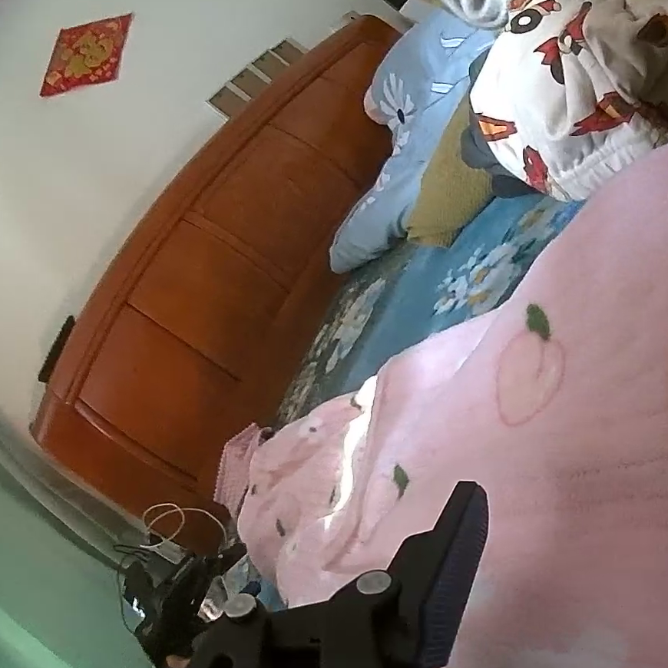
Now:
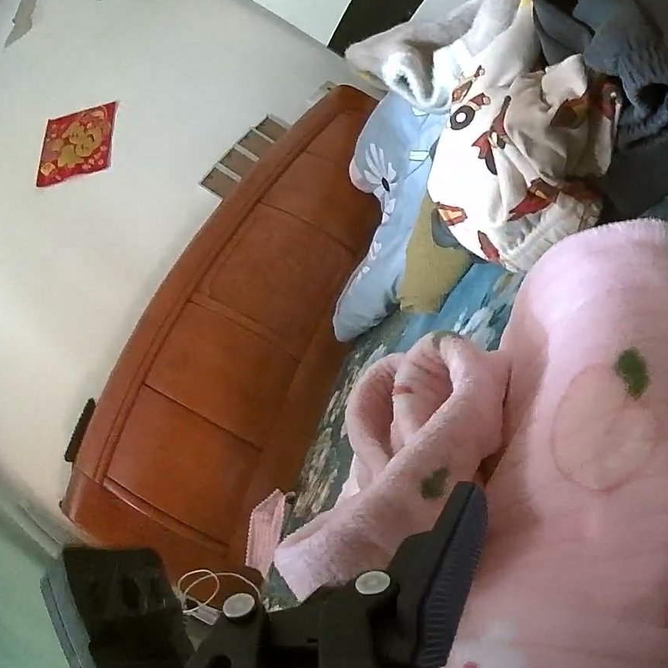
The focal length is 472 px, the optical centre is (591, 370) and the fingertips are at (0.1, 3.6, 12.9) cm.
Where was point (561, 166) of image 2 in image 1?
[638, 85]
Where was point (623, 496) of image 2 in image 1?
out of view
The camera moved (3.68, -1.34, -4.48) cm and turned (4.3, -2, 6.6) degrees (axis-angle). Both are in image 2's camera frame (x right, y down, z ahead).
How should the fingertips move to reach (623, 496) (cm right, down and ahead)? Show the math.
In image 1: out of view, so can't triangulate
Estimated depth ≈ 13.7 cm
Right of the camera = (x − centre x) × depth ÷ focal length = (623 − 591) × 13.7 ÷ 472 = 0.9 cm
Down from the camera = (y − centre y) × depth ÷ focal length = (496 − 370) × 13.7 ÷ 472 = 3.7 cm
From the fingertips = (right, down, depth) − fingertips = (0.9, 3.7, 13.7) − (0.1, 3.6, 12.9) = (0.8, 0.1, 0.8) cm
If I closed now, would that point be between the fingertips? maybe
